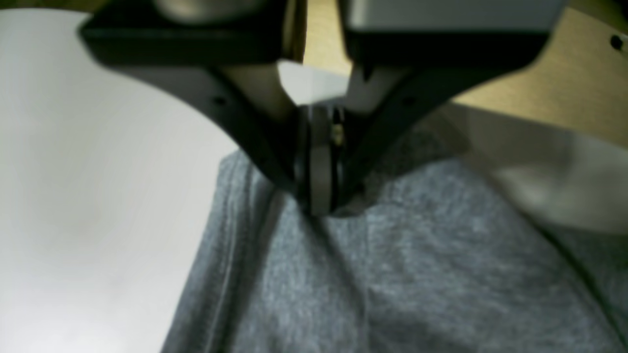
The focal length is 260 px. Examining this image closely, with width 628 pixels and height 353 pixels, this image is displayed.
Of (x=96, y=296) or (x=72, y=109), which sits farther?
(x=72, y=109)

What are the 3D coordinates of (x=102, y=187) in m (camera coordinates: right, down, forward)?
(-0.087, 0.004, 0.110)

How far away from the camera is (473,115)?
0.384 ft

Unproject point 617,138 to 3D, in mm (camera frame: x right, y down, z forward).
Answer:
(1186, -148, 1001)

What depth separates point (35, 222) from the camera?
0.104 meters

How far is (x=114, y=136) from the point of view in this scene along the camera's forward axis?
0.120 meters

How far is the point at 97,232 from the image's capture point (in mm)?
103

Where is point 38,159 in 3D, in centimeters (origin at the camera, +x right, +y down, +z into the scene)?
(-12.1, -0.8, 11.6)

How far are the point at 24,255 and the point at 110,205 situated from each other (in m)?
0.036

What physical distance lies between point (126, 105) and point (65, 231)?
0.062 meters

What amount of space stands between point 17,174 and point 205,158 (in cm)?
8.2

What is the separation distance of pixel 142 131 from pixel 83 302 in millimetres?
71

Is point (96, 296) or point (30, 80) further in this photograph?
point (30, 80)

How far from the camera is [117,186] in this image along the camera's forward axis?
0.360 feet

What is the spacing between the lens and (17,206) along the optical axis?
0.106 m

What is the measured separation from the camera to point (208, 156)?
0.375ft

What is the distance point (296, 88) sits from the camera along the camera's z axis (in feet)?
0.420

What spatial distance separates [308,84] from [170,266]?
9.8 cm

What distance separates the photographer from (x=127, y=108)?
128 mm

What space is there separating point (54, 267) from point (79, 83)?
95 millimetres
